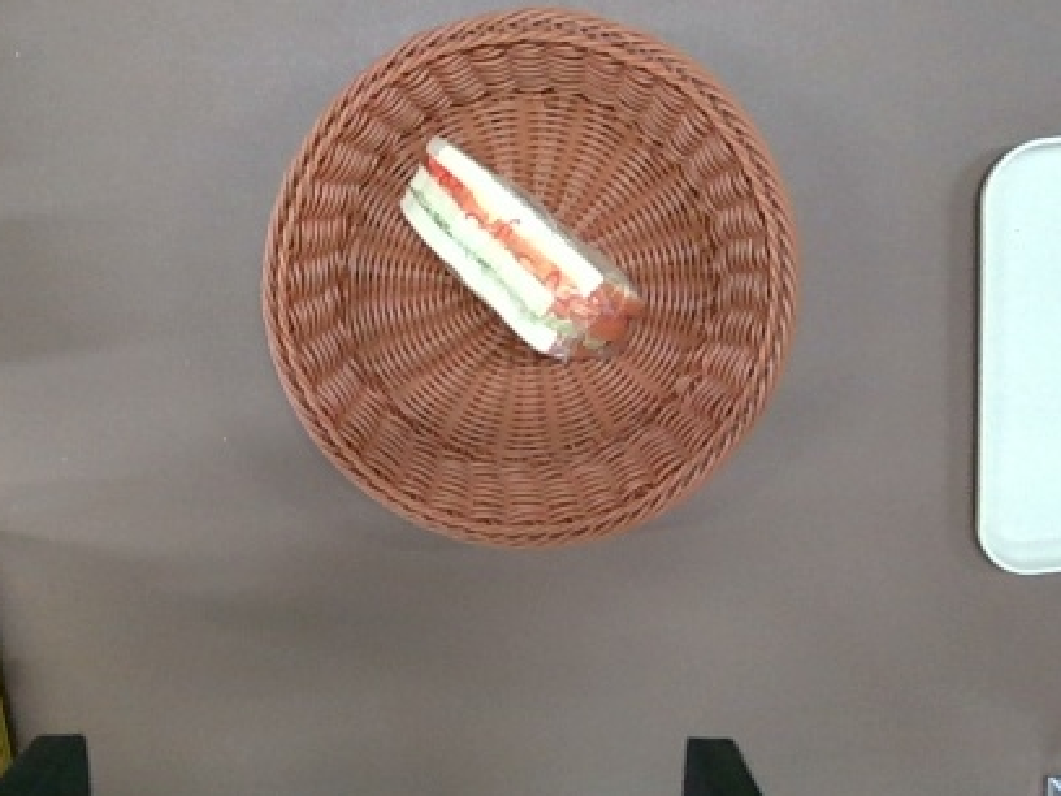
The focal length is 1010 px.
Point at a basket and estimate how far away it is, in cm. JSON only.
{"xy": [500, 443], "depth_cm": 61.8}
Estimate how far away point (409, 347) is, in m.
0.608
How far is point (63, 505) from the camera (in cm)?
64.7
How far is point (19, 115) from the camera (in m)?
0.593
